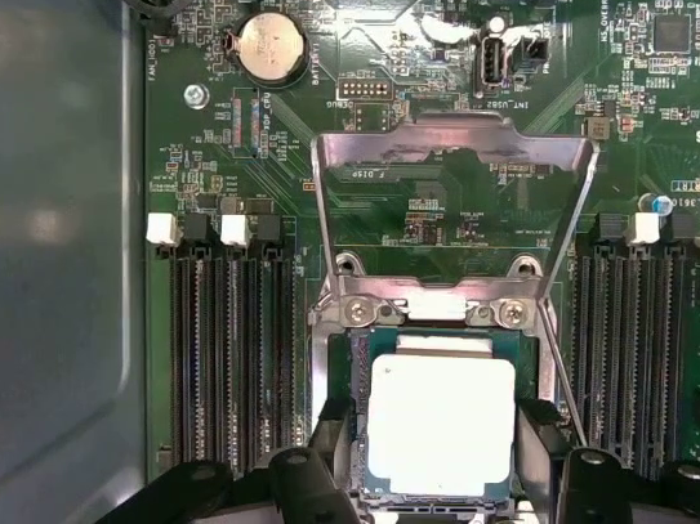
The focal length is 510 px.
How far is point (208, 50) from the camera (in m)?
0.16
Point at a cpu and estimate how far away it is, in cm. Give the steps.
Position in the image: (441, 420)
Edges: (437, 495), (444, 357)
Size in the image = √((444 − 437)² + (495 − 357)²) = 138 px
True size ≈ 4.1 cm
Depth = focal length × true size ÷ size in the image = 510 × 4.1 ÷ 138 = 15.2 cm
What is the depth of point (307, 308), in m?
0.16
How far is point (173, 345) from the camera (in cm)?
15.9
